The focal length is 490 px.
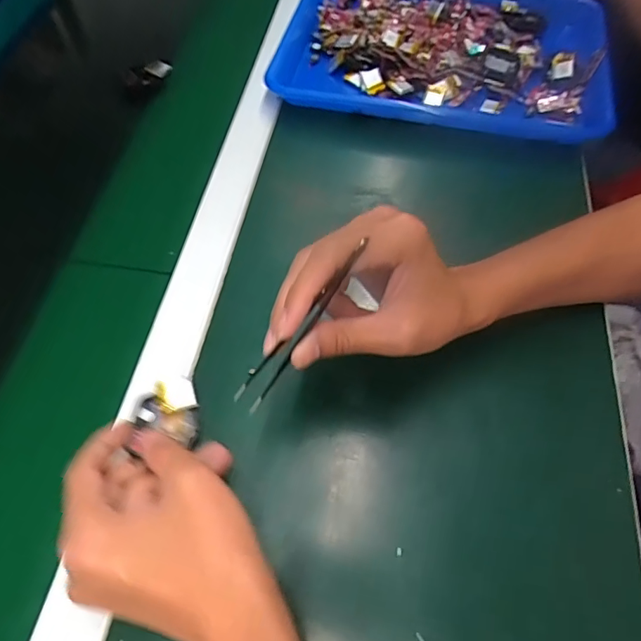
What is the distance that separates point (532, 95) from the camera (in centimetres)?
50.1

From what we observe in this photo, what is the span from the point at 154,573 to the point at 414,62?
1.654 ft

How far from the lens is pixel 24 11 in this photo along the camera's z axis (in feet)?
2.394

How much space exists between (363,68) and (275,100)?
100 mm

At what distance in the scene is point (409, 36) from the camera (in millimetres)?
536

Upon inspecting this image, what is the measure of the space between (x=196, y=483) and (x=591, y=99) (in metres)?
0.508

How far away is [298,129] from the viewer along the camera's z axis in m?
0.509

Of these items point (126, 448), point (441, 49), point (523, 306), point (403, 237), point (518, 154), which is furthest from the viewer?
point (441, 49)

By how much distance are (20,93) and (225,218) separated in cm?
101.5

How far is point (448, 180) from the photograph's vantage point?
1.491 ft

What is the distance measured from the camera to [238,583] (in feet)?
0.715

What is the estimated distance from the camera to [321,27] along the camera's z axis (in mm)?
562

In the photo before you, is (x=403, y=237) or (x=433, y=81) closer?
(x=403, y=237)

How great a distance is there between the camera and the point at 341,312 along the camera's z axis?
0.302 meters

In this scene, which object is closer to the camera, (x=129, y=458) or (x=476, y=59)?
(x=129, y=458)

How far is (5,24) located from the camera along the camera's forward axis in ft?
2.330

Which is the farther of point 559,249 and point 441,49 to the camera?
point 441,49

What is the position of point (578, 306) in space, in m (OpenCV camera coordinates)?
(0.194, -0.010, 0.373)

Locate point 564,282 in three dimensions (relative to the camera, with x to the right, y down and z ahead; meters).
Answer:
(0.166, -0.026, 0.338)

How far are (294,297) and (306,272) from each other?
0.015m

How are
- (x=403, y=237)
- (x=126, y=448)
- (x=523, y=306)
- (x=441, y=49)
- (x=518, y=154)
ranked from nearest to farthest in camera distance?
(x=403, y=237) < (x=126, y=448) < (x=523, y=306) < (x=518, y=154) < (x=441, y=49)

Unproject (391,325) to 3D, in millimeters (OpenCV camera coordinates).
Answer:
(39, 3, 274)

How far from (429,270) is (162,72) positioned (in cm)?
41.6
